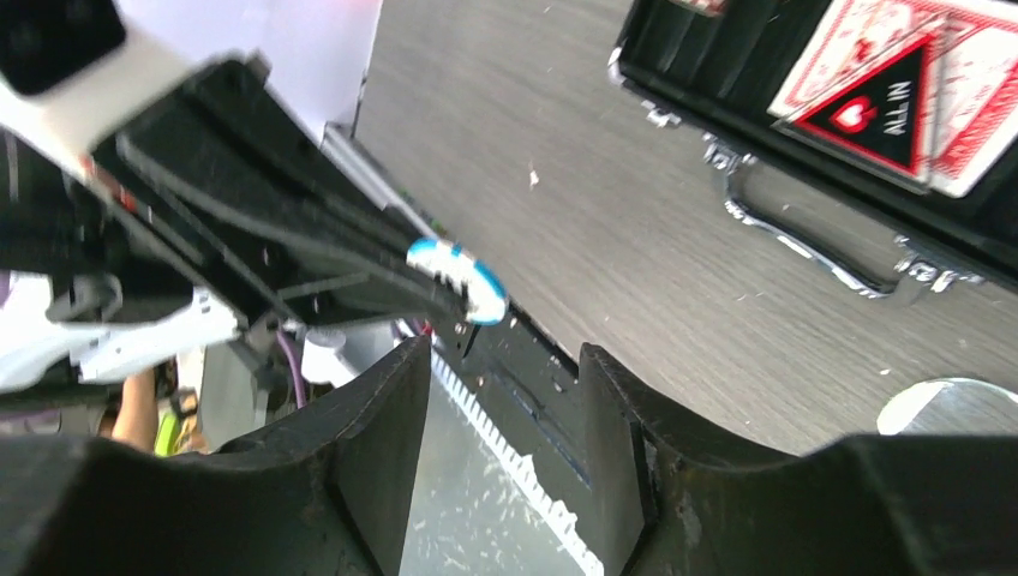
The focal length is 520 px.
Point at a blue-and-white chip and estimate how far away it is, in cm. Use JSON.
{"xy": [462, 276], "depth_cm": 17.7}
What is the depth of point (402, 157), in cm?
57.2
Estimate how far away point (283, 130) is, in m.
0.190
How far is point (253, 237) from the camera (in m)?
0.197
